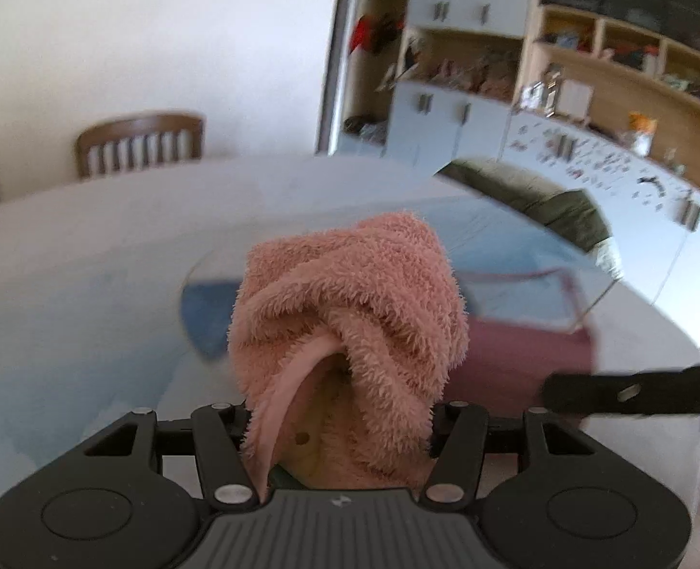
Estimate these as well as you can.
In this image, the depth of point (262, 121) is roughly 1277 mm.
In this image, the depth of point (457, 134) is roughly 2194 mm.
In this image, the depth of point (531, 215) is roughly 720 mm.
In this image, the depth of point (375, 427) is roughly 91 mm.
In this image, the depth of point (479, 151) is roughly 2108 mm.
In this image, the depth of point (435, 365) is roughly 97 mm.
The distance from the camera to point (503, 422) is 97 mm.
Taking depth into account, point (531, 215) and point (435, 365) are 751 mm apart.
